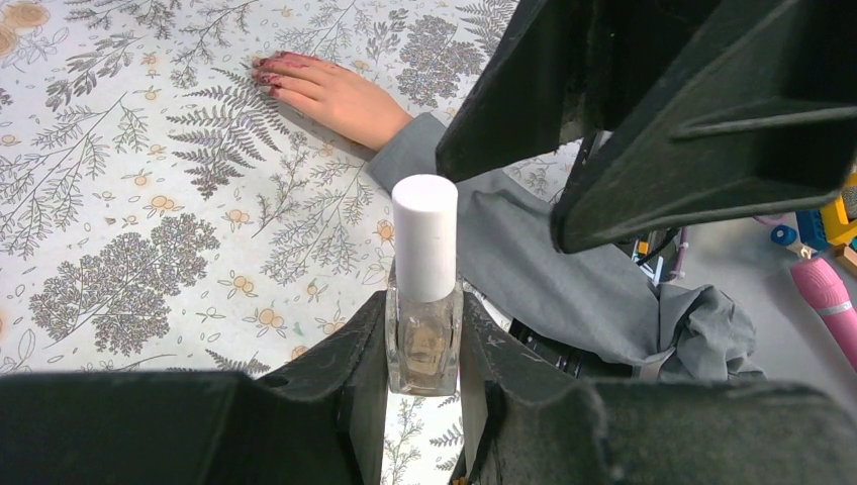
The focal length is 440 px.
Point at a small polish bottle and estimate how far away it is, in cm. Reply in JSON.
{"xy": [423, 293], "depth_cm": 11.2}
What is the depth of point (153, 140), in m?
0.38
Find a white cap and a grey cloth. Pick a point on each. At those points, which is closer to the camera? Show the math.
White cap: at (423, 192), depth ~ 10.0 cm
Grey cloth: at (581, 295), depth ~ 40.3 cm
Depths: 10.0 < 40.3
Closer: white cap
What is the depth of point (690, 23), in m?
0.13
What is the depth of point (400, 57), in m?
0.51
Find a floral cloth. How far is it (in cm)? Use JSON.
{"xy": [197, 231], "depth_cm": 35.9}
